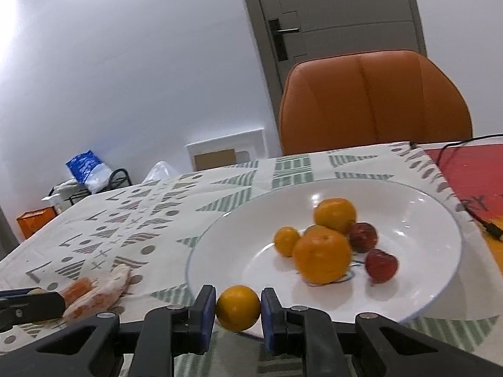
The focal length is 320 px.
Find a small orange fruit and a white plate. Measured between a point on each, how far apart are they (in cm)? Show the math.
Small orange fruit: pixel (322, 254), depth ~ 21.9 cm
White plate: pixel (416, 228), depth ~ 23.2 cm
Difference in the image plane ~ 8.6 cm
Depth difference = 23.2 - 21.9 = 1.3 cm
Total distance = sqrt(difference in the image plane**2 + depth difference**2) = sqrt(8.6**2 + 1.3**2) = 8.7 cm
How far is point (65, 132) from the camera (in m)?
1.958
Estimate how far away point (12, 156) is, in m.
2.147
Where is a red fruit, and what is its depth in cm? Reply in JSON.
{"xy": [380, 265], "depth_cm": 20.7}
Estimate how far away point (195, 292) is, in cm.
20.9
